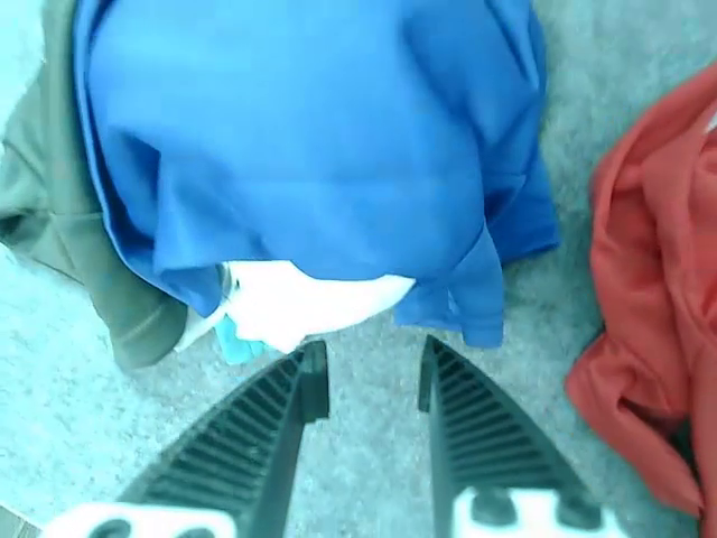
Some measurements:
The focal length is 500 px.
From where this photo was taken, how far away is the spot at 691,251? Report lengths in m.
0.209 metres.

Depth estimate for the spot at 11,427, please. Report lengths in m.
0.283 metres.

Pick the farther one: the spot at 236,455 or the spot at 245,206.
The spot at 245,206.

